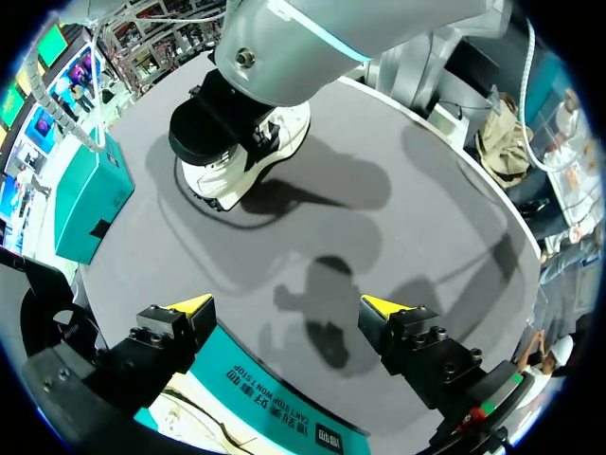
What distance separates the shoebox at (257, 394) from the camera? No need to be exact.
=> approximately 185 millimetres
Tell me if the surface at (416, 227) is beyond 600 millimetres from the camera.
=> no
How far off is the surface at (450, 209) from whoever took this picture? No need to be exact.
=> approximately 316 millimetres
How far does the surface at (214, 183) sit from the shoebox at (257, 394)? No need to be exact.
=> approximately 309 millimetres
Find the depth of the surface at (214, 262). No need to be exact.
=> approximately 322 millimetres
From the camera's point of view, is the surface at (345, 305) more than 100 millimetres away?
=> yes
camera to the surface at (426, 268) distance pls
No need to be exact.
=> approximately 288 millimetres
Say whether the surface at (214, 183) is located less than 200 millimetres from the camera that shot this.
=> no
